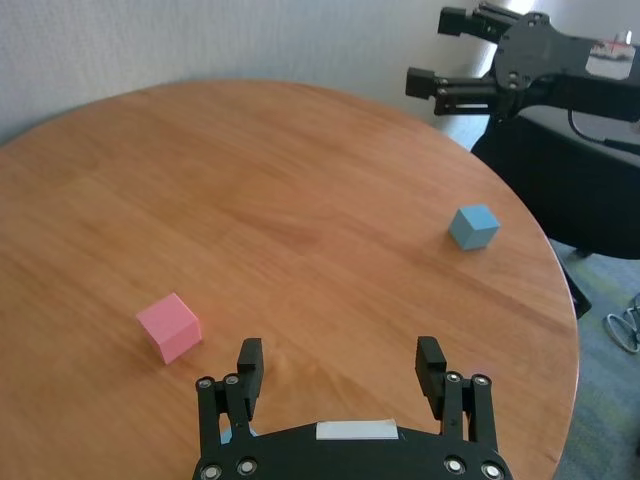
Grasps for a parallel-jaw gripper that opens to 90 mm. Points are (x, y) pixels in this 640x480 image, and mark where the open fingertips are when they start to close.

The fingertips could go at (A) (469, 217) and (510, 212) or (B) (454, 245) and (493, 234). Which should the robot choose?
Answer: B

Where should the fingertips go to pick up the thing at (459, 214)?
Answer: [[451, 218], [489, 250]]

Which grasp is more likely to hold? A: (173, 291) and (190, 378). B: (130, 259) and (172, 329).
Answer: A

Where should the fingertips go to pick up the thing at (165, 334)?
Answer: [[137, 357], [202, 314]]

